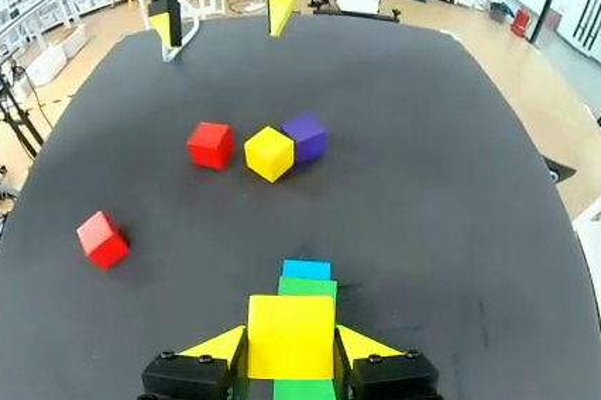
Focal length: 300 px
Which has the larger distance to the camera, the purple cube at (309, 134) or the small red cube at (105, 247)? Reply in plain English.
The purple cube, by depth.
Teleop here, how wide is the yellow cube at (268, 148) so I can set the jaws in centimetres? Reply in plain English.
Somewhere near 4.0 centimetres.
For this image, determine the depth of the yellow cube at (268, 148). In centimetres, please. Reply in plain English.
About 23.8 centimetres.
